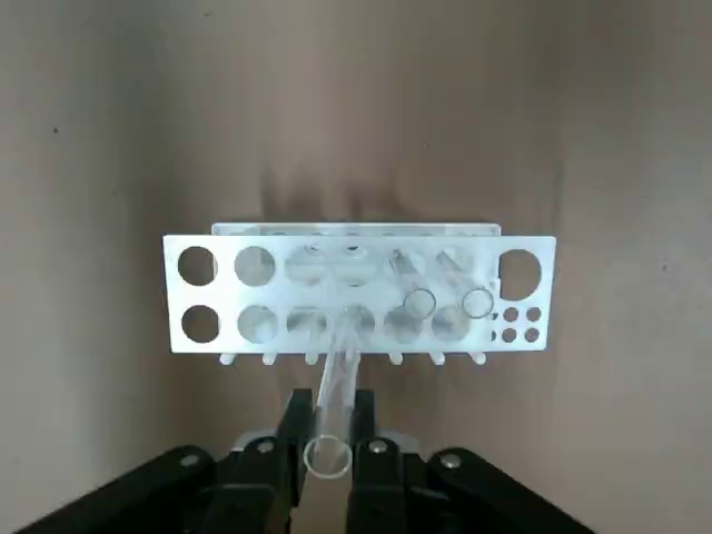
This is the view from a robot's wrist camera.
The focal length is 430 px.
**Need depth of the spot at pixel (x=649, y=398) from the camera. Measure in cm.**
That's 37.0 cm.

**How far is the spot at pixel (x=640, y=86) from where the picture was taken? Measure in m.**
That's 0.319 m.

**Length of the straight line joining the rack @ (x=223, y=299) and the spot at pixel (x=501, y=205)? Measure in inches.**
roughly 8.6 in

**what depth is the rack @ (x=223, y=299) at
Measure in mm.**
244 mm.

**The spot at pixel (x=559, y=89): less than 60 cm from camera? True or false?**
True.

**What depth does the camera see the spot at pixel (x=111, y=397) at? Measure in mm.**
357 mm from the camera.

